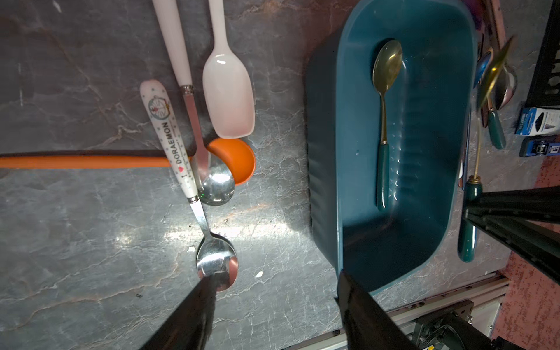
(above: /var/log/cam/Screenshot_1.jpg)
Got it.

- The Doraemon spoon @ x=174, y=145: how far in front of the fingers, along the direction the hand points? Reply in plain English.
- The fingertips would draw even with the Doraemon spoon @ x=174, y=145 after a forward move of 0.071 m.
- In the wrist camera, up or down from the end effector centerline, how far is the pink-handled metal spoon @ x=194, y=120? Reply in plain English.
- From the hand camera's perspective, the pink-handled metal spoon @ x=194, y=120 is offset from the gripper centerline by 0.053 m up.
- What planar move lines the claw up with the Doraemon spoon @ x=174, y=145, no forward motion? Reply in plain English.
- The horizontal and vertical correction to target the Doraemon spoon @ x=174, y=145 is 0.073 m to the left and 0.042 m up.
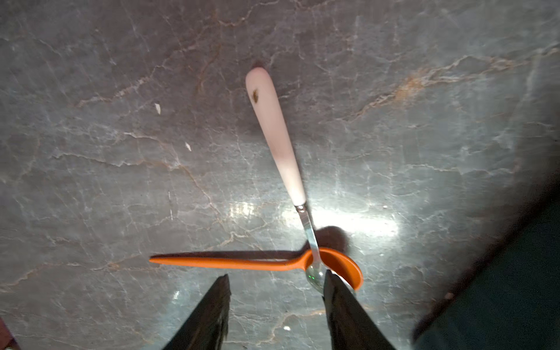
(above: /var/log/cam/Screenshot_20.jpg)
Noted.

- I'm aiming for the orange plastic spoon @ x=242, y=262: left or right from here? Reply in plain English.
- To bring the tool in line with the orange plastic spoon @ x=242, y=262, nudge it left.
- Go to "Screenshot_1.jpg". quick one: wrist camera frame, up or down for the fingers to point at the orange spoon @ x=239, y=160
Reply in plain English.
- From the wrist cam's viewpoint, getting the tool on the orange spoon @ x=239, y=160 means going up.
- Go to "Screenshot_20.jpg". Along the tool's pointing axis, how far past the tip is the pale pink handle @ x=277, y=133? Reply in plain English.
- Ignoring sideways offset, the pale pink handle @ x=277, y=133 is ahead of the fingertips along the gripper's axis by 0.054 m.
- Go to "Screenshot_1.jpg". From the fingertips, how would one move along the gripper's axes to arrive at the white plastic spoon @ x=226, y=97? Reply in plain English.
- Along the gripper's own axes, the white plastic spoon @ x=226, y=97 is offset from the fingertips by 0.040 m to the left, 0.068 m up and 0.101 m forward.
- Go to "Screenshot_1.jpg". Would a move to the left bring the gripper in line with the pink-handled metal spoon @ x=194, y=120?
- yes
